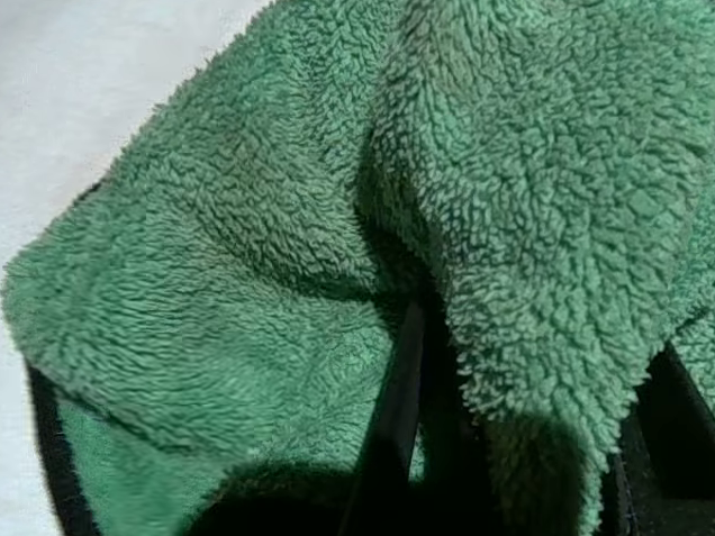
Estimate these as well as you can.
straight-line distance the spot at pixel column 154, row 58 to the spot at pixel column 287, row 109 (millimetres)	61
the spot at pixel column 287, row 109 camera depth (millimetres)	111
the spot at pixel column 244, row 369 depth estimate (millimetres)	121
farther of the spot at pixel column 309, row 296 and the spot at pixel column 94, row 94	spot at pixel column 94, row 94
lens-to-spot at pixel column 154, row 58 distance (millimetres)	160
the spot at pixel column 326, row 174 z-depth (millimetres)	111
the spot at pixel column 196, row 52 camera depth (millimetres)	162
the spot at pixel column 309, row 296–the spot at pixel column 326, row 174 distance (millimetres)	21
